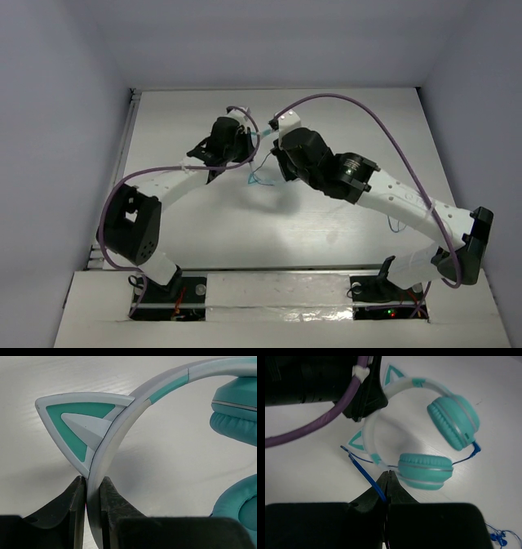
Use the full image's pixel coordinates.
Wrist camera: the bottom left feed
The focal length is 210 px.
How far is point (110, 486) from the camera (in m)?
0.12
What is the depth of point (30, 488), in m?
0.24
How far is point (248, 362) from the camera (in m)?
0.11
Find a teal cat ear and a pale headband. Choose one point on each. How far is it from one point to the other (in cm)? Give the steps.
Teal cat ear: at (75, 422), depth ≈ 11.2 cm
Pale headband: at (123, 416), depth ≈ 11.1 cm
Difference across the image ≈ 2.6 cm
Depth difference = 11.2 - 11.1 = 0.1 cm
Straight-line distance = √(difference across the image² + depth difference²) = √(2.6² + 0.1²) = 2.6 cm
